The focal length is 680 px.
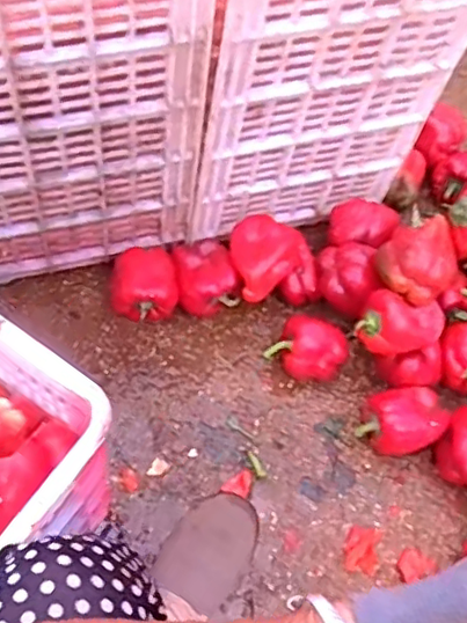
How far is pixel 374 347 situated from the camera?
2.768ft

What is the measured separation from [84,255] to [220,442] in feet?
1.007

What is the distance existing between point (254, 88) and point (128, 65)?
14.1cm

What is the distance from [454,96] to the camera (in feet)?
3.946

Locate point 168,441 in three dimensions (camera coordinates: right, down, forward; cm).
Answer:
(-8.3, 16.4, 84.5)

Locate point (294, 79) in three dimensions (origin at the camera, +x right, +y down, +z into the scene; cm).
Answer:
(6.3, -24.7, 74.0)

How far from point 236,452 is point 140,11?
20.29 inches

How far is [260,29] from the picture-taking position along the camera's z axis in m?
0.653

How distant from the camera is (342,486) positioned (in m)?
0.849

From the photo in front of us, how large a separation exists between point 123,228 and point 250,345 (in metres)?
0.232

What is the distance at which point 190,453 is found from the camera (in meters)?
0.842

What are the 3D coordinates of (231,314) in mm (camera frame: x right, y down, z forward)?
(-5, 5, 947)

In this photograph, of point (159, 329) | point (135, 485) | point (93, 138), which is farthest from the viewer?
point (159, 329)

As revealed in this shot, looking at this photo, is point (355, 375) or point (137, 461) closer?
point (137, 461)

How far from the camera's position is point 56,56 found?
61.5 centimetres

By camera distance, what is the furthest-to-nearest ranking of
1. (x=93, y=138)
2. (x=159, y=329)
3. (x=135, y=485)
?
(x=159, y=329)
(x=135, y=485)
(x=93, y=138)

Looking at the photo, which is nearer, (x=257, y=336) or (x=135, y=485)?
(x=135, y=485)

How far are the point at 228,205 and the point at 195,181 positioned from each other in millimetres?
88

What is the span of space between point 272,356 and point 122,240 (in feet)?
0.826

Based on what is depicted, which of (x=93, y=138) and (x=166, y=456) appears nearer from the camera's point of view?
(x=93, y=138)

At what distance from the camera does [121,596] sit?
1.054 ft

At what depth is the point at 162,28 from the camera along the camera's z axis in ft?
2.081

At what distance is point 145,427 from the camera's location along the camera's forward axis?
84.9 centimetres
